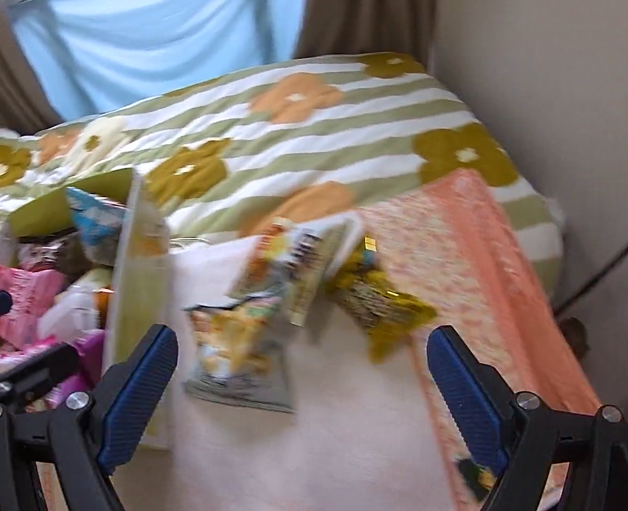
Operator: Give me the depth of the light blue cloth located at x=161, y=27. Tell me briefly.
Robot: Depth: 1031 millimetres.
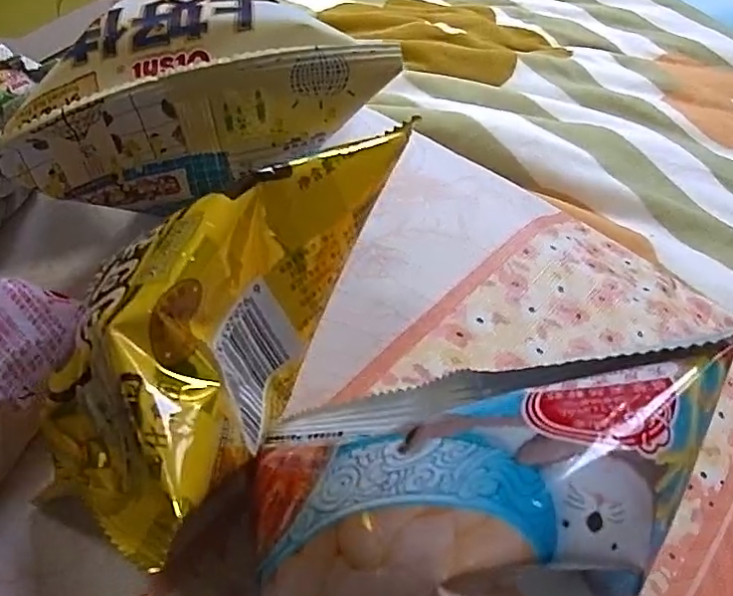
Operator: Give me the depth of the striped flower quilt located at x=653, y=130. Tell me briefly.
Robot: Depth: 586 millimetres.
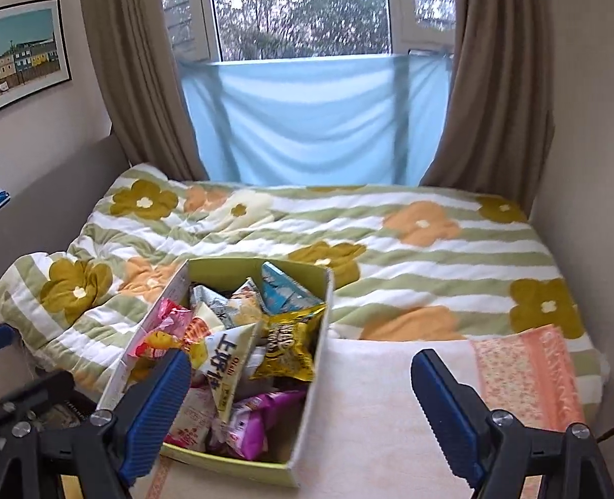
Operator: Give me the depth of the orange patterned cloth located at x=532, y=380. Tell me briefly.
Robot: Depth: 365 millimetres.
